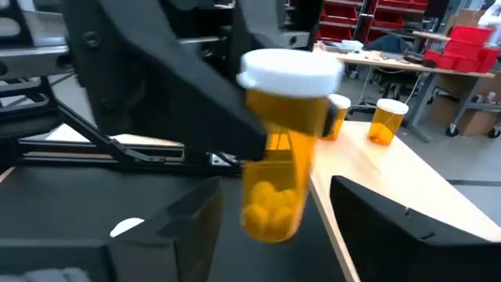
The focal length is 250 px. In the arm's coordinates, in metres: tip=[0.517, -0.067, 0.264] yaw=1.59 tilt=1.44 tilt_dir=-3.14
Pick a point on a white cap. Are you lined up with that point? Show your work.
White cap: pixel (286, 73)
Where the gripper would land if lowered vertically: below the picture
Error right in the picture ≈ -0.006 m
Error up in the picture ≈ -0.021 m (measured parallel to the ground, though from here the point appears above the landing spot)
Picture right, in the arm's axes = (cos(yaw), sin(yaw)) = (cos(1.59), sin(1.59)) = (-0.019, 1.000)
Picture up, in the arm's axes = (-sin(yaw), cos(yaw)) = (-1.000, -0.019)
Move = error right * picture right + error up * picture up = -0.006 * (-0.019, 1.000) + (-0.021) * (-1.000, -0.019) = (0.021, -0.006) m
Goal = tip + move = (0.517, -0.067) + (0.021, -0.006) = (0.538, -0.073) m
Distance to move = sqrt(0.021^2 + (-0.006)^2) = 0.022 m
Lined up (within 0.02 m)? 0.022 >= 0.02, so no
